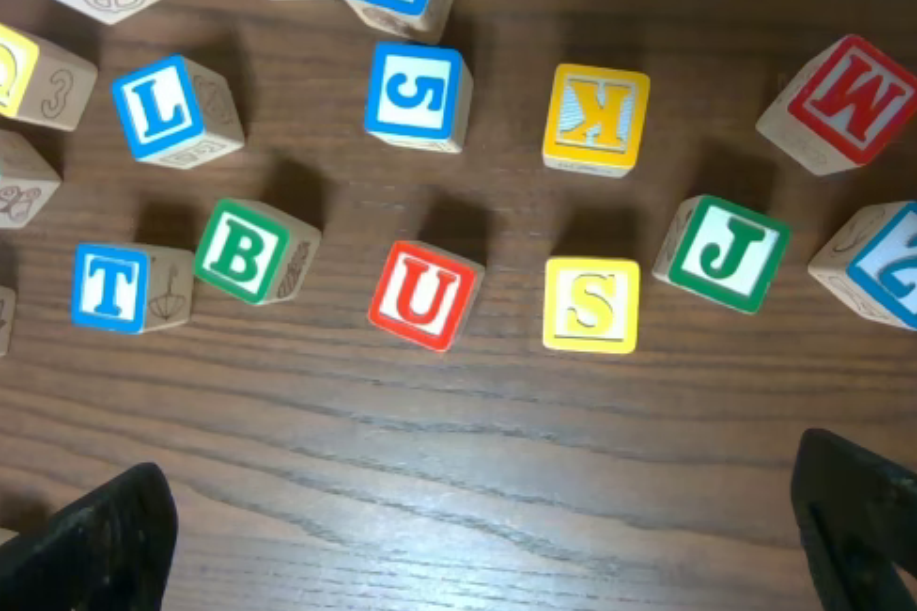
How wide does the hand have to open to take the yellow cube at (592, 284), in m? 0.029 metres
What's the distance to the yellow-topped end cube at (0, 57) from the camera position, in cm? 22.4 centimetres
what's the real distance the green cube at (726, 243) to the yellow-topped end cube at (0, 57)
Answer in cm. 26.6 centimetres
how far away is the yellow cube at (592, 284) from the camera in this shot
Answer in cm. 19.7 centimetres
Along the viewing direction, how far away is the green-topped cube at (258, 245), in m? 0.213 metres
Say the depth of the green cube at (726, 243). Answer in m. 0.190 metres
